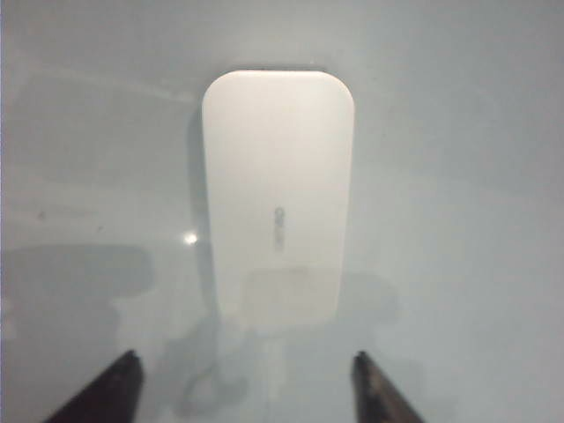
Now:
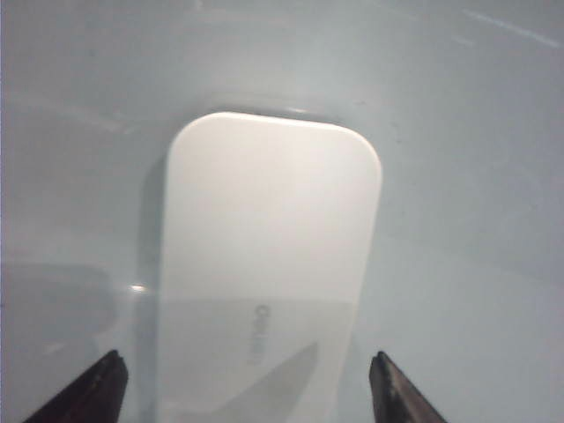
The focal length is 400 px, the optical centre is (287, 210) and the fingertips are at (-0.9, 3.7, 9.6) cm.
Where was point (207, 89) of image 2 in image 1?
[224, 53]
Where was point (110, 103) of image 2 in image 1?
[157, 76]
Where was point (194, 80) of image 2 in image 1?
[214, 49]
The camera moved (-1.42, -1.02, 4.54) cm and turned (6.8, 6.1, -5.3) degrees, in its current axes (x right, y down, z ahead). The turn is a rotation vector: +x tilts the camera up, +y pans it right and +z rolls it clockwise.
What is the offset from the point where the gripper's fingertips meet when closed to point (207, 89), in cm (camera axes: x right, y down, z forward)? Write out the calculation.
Same point in image 1: (224, 53)
Lens distortion: small
With the camera's turn undone = (224, 53) rotated by (-6.8, -6.1, 5.3) degrees = (195, 96)
Parallax in x = 195 - 207 = -12 px
Pixels from centre = 195 - 287 = -92 px
Depth = (focal length * move right - pixels from centre * move ahead) / parallax = (400 * (-1.42) - (-92) * 4.54) / (-12) = (-568 - (-417.68)) / (-12) = -150.32 / (-12) = 12.5 cm
Right of the camera = (x - centre x) * depth / focal length = (207 - 287) * 12.5 / 400 = -2.5 cm
Down from the camera = (y - centre y) * depth / focal length = (89 - 210) * 12.5 / 400 = -3.8 cm
From the fingertips = (right, down, depth) - fingertips = (-2.5, -3.8, 12.5) - (-0.9, 3.7, 9.6) = (-1.6, -7.5, 2.9) cm
Would closing now pinch that exact spot? no
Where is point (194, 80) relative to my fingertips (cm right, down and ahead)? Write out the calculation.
Same point in image 1: (214, 49)
Lens distortion: small
With the camera's turn undone = (214, 49) rotated by (-6.8, -6.1, 5.3) degrees = (186, 91)
Parallax in y = 91 - 80 = 11 px
Pixels from centre = 91 - 210 = -119 px
Depth = (focal length * move down - pixels from centre * move ahead) / parallax = (400 * (-1.02) - (-119) * 4.54) / 11 = (-408 - (-540.26)) / 11 = 132.26 / 11 = 12.0 cm
Right of the camera = (x - centre x) * depth / focal length = (194 - 287) * 12.0 / 400 = -2.8 cm
Down from the camera = (y - centre y) * depth / focal length = (80 - 210) * 12.0 / 400 = -3.9 cm
From the fingertips = (right, down, depth) - fingertips = (-2.8, -3.9, 12.0) - (-0.9, 3.7, 9.6) = (-1.9, -7.6, 2.4) cm
Would closing now pinch that exact spot? no
